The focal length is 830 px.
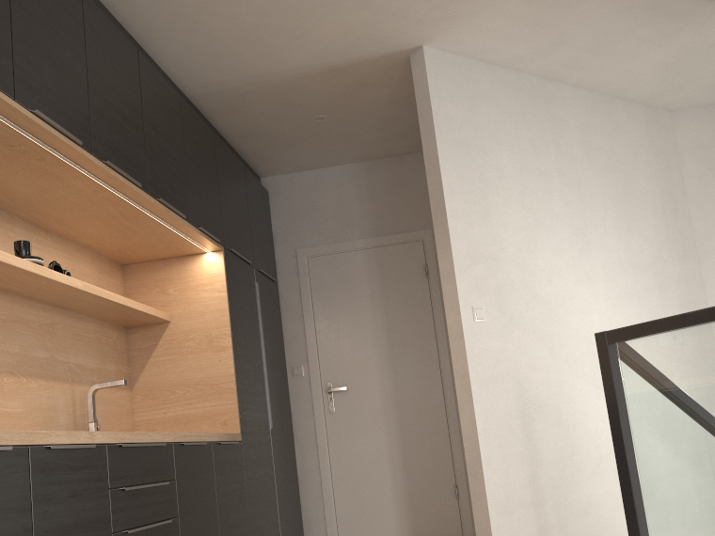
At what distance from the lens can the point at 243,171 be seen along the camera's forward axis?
17.9 feet

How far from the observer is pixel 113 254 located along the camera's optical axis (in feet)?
15.0

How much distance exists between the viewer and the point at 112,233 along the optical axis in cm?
419

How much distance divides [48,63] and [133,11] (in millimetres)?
900

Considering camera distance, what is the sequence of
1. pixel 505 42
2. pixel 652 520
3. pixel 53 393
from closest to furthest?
pixel 652 520, pixel 53 393, pixel 505 42

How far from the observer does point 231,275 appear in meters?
4.83

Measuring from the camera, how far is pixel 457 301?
13.5ft

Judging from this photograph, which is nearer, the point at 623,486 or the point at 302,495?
the point at 623,486

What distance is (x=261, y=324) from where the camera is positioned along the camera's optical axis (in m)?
5.26

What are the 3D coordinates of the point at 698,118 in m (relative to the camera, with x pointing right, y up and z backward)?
(2.34, 1.02, -5.68)

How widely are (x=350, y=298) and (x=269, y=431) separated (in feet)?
3.85

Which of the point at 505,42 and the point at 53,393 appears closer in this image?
the point at 53,393

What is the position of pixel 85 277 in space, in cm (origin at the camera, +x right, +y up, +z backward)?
(-139, -5, -433)

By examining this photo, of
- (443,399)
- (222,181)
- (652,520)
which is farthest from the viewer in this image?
(443,399)

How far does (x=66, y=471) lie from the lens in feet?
8.73

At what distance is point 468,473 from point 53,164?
232cm

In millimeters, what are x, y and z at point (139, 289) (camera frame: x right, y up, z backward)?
(-1229, -122, -4773)

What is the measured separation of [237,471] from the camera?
4.36 metres

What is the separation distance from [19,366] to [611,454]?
3033 mm

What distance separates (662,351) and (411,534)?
297cm

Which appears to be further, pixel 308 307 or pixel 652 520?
pixel 308 307

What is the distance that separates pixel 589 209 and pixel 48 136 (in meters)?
3.12

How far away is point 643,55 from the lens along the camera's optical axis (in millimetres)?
4790
